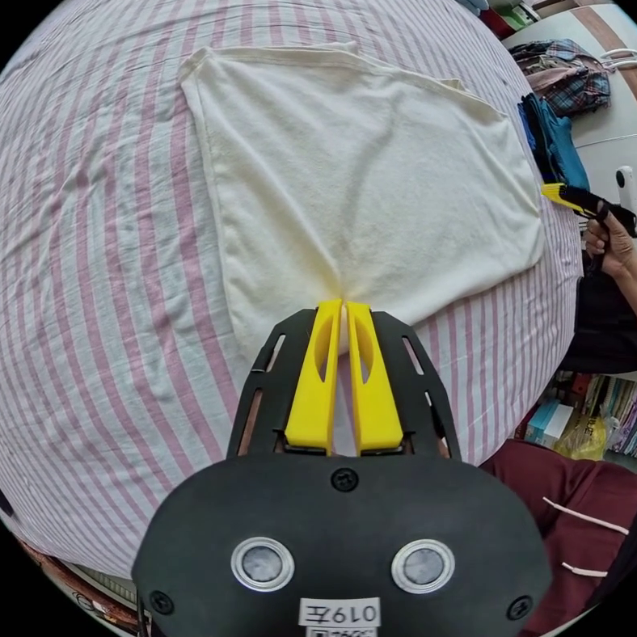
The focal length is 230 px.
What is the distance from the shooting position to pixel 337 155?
0.174 m

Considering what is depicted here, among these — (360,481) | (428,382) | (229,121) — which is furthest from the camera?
(229,121)

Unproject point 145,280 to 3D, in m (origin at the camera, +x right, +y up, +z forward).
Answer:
(-0.137, 0.028, 0.149)

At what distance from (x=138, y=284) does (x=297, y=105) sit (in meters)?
0.213

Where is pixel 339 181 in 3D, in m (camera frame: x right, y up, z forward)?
(0.017, 0.121, 0.178)

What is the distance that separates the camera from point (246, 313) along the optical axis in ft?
0.531

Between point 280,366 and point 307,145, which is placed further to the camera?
point 307,145

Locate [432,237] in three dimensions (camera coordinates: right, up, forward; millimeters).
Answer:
(118, 84, 207)

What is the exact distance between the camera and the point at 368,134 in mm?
181

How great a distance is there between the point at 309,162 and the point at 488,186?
0.934 ft

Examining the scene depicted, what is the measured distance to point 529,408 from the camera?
0.352m

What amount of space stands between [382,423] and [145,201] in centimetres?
21.9

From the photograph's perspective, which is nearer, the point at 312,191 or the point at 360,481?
the point at 360,481

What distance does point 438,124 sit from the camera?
8.12 inches

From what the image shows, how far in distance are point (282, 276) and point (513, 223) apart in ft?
1.215

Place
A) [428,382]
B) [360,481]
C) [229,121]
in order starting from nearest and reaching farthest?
1. [360,481]
2. [428,382]
3. [229,121]

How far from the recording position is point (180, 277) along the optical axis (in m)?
0.157

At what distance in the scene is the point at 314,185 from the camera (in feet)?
0.564

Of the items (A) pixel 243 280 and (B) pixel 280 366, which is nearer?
(B) pixel 280 366

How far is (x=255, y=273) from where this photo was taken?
0.529 feet

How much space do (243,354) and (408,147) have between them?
10.71 inches

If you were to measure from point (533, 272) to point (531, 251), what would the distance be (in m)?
0.049

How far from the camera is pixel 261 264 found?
163 mm
